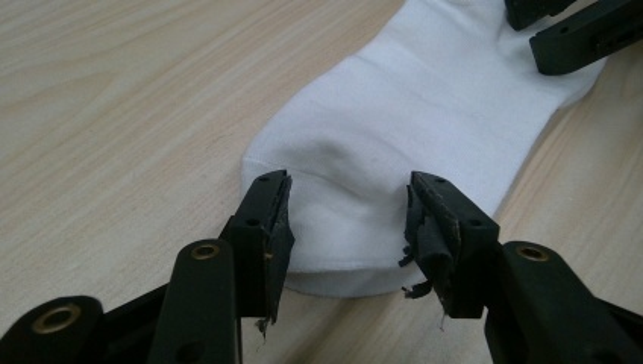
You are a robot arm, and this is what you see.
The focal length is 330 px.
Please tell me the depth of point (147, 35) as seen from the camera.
15.5 cm.
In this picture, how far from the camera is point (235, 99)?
14.1 cm.
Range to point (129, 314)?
6.1 cm.
